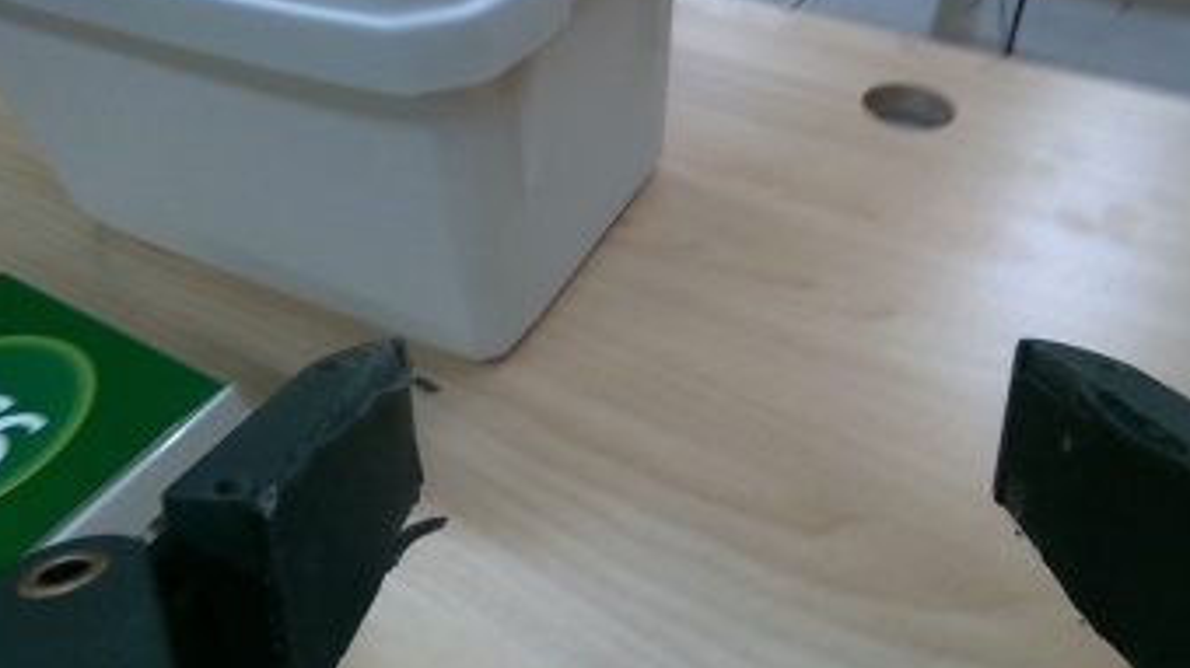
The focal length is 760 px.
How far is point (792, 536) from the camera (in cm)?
23.2
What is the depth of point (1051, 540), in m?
0.08
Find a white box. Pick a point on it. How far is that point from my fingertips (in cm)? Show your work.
Where the fingertips would meet: at (706, 383), depth: about 11.2 cm
White box: at (309, 113), depth: about 21.4 cm
Ahead = object depth - fingertip depth = 21.4 - 11.2 = 10.2 cm
Right of the fingertips: about -10.4 cm
Down from the fingertips: about -7.0 cm
Straight-line distance = sqrt(ahead^2 + right^2 + down^2) = sqrt(10.2^2 + (-10.4)^2 + (-7.0)^2) = 16.2 cm
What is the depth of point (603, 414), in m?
0.26
